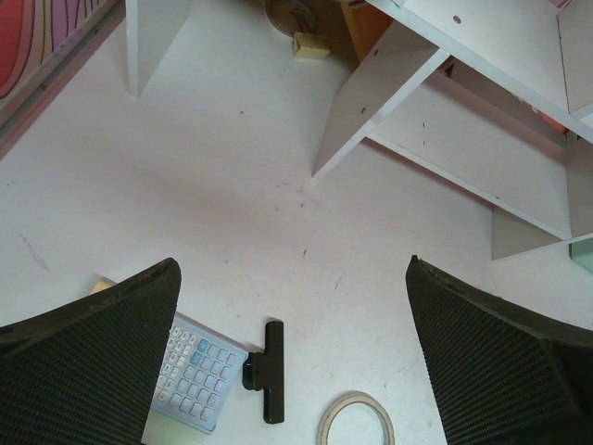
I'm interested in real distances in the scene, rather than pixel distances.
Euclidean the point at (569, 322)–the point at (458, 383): 25.2 in
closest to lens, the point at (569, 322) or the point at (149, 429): The point at (149, 429)
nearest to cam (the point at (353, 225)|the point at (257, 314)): The point at (257, 314)
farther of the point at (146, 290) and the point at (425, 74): The point at (425, 74)
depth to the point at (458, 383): 4.0 in
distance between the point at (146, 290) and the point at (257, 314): 11.6 in
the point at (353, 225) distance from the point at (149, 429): 12.6 in
